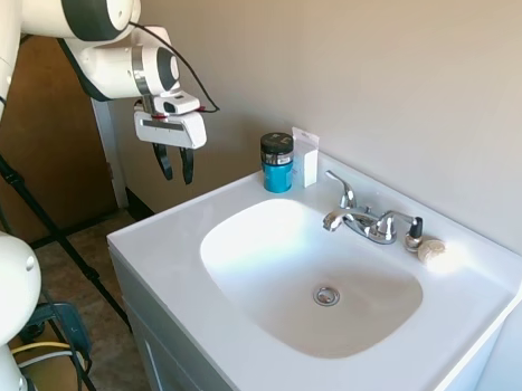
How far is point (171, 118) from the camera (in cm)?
95.2
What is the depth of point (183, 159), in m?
1.010
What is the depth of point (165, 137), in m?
1.004
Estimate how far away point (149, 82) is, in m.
0.842
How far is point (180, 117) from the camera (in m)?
0.938
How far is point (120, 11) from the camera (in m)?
0.475
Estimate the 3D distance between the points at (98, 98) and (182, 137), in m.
0.183
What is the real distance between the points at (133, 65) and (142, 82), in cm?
3.3
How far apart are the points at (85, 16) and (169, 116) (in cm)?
50.5
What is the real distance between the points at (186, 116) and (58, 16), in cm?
49.0
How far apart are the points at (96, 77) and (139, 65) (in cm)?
7.9
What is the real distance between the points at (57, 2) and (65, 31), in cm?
3.5
